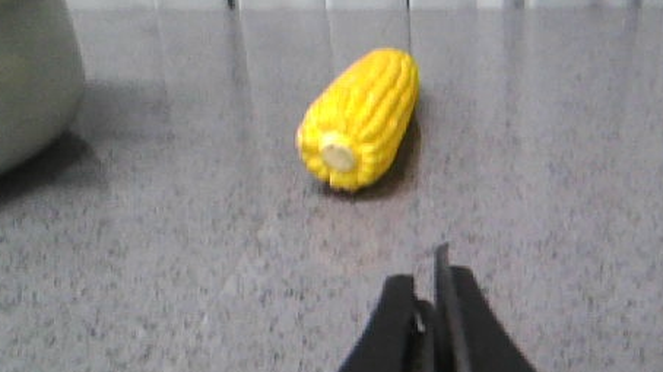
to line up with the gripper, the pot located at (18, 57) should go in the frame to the right.
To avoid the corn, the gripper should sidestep right.
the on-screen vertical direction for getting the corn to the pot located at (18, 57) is up
